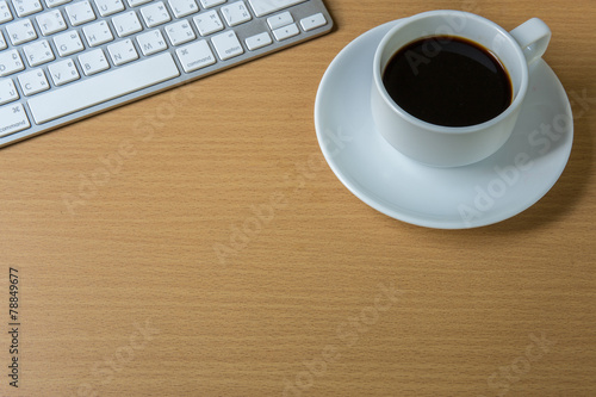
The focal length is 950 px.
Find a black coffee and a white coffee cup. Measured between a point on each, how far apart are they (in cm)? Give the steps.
Black coffee: at (448, 81), depth: about 53.4 cm
White coffee cup: at (457, 137), depth: about 50.6 cm
Offset across the image: about 3.3 cm
Depth offset = 53.4 - 50.6 = 2.8 cm
Distance = sqrt(offset across the image^2 + depth offset^2) = sqrt(3.3^2 + 2.8^2) = 4.3 cm
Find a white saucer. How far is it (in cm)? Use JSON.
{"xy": [427, 183], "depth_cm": 54.2}
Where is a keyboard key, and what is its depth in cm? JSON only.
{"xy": [103, 88], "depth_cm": 57.4}
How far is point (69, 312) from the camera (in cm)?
52.9
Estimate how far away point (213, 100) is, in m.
0.59
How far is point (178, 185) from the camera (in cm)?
56.1
